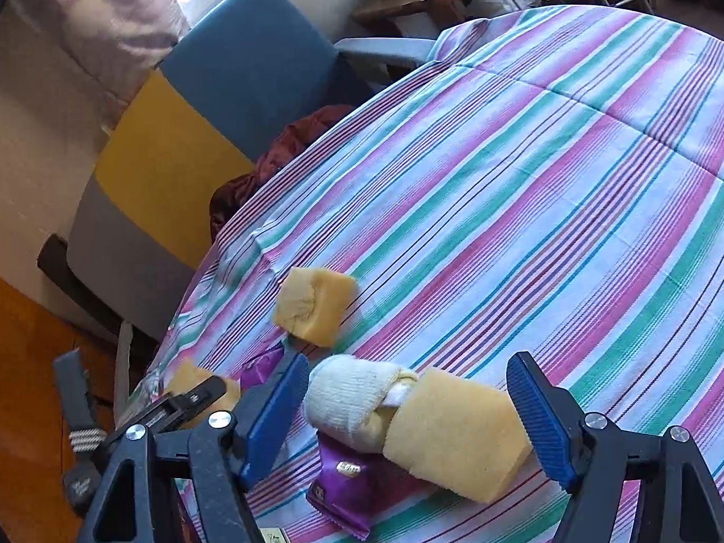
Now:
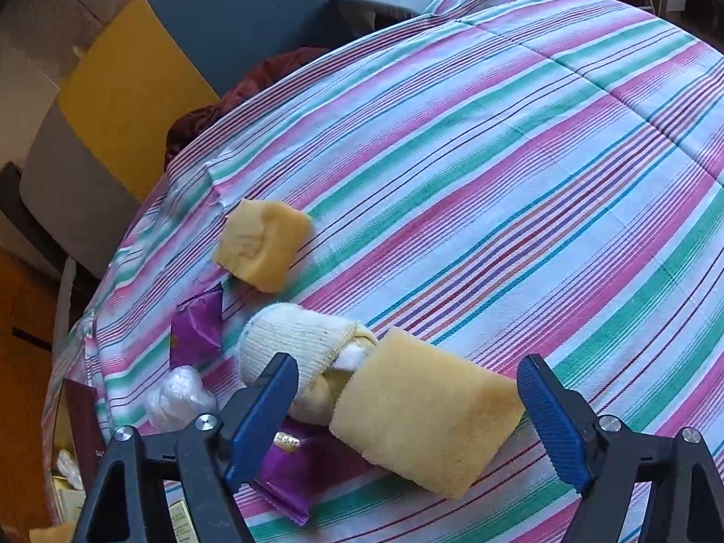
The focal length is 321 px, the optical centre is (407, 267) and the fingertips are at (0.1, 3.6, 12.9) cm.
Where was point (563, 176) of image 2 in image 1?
[569, 209]
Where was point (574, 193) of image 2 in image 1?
[581, 223]
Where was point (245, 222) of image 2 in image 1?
[297, 288]
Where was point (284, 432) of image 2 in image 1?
[346, 461]
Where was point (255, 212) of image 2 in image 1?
[304, 279]
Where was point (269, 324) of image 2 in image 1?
[328, 373]
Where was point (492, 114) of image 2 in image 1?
[501, 159]
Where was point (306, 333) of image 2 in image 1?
[359, 378]
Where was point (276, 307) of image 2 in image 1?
[333, 358]
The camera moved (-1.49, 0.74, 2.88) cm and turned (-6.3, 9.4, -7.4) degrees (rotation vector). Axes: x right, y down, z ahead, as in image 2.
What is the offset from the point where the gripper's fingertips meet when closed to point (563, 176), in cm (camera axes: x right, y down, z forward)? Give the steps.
Match in image 1: (569, 209)
Lens distortion: large, but it mostly cancels out here
Without the rotation = (569, 209) rotated by (6.3, -9.4, 7.4) degrees = (518, 194)
Parallax in x = 518 - 563 = -45 px
Pixels from centre = 518 - 407 = 111 px
Depth = (focal length * move right - pixels from centre * move ahead) / parallax = (321 * (-1.49) - 111 * 2.88) / (-45) = (-478.29 - 319.68) / (-45) = -797.97 / (-45) = 17.7 cm
Right of the camera ≈ 9.7 cm
Down from the camera ≈ -5.7 cm
From the fingertips = (right, down, depth) - fingertips = (9.7, -5.7, 17.7) - (0.1, 3.6, 12.9) = (9.6, -9.3, 4.8) cm
Is that point where the fingertips would close? no
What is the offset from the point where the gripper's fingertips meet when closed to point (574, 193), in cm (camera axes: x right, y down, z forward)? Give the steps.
Match in image 1: (581, 223)
Lens distortion: large, but it mostly cancels out here
Without the rotation = (581, 223) rotated by (6.3, -9.4, 7.4) degrees = (526, 209)
Parallax in x = 526 - 574 = -48 px
Pixels from centre = 526 - 407 = 119 px
Depth = (focal length * move right - pixels from centre * move ahead) / parallax = (321 * (-1.49) - 119 * 2.88) / (-48) = (-478.29 - 342.72) / (-48) = -821.01 / (-48) = 17.1 cm
Right of the camera ≈ 10.1 cm
Down from the camera ≈ -4.5 cm
From the fingertips = (right, down, depth) - fingertips = (10.1, -4.5, 17.1) - (0.1, 3.6, 12.9) = (10.0, -8.1, 4.2) cm
Is that point where the fingertips would close? no
